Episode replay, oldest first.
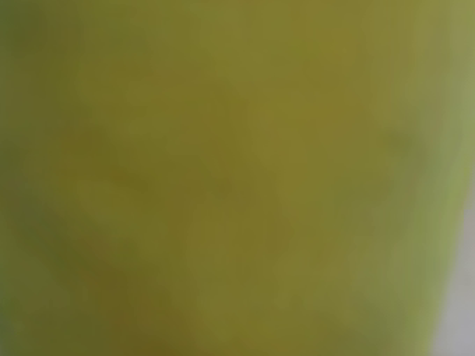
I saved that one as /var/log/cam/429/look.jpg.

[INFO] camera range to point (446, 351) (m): 0.131
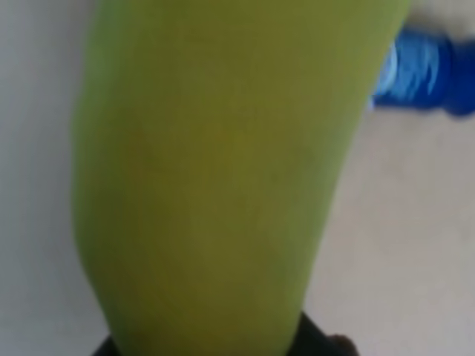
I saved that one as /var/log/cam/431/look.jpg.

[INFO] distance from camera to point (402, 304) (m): 0.332
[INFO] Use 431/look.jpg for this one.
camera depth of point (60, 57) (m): 0.243
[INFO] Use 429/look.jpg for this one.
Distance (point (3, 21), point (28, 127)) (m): 0.012
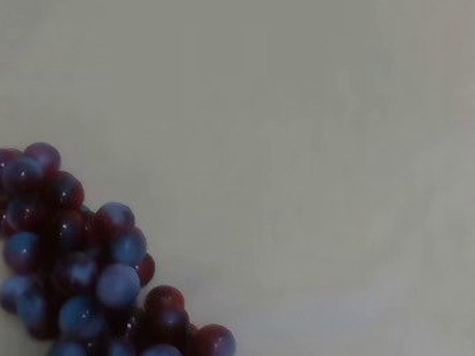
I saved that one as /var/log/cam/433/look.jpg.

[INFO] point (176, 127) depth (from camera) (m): 0.481
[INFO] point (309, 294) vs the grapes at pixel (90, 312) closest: grapes at pixel (90, 312)
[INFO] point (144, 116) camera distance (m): 0.486
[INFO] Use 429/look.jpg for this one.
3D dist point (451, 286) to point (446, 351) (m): 0.011
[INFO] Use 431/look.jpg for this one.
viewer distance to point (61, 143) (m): 0.250
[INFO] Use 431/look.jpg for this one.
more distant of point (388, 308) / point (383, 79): point (388, 308)
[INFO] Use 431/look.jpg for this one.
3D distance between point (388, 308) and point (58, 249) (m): 0.226
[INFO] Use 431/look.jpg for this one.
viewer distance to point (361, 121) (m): 0.299
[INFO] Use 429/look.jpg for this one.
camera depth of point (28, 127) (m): 0.102
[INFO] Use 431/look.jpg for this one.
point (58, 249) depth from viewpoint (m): 0.258
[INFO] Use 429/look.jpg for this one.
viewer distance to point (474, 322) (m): 0.130
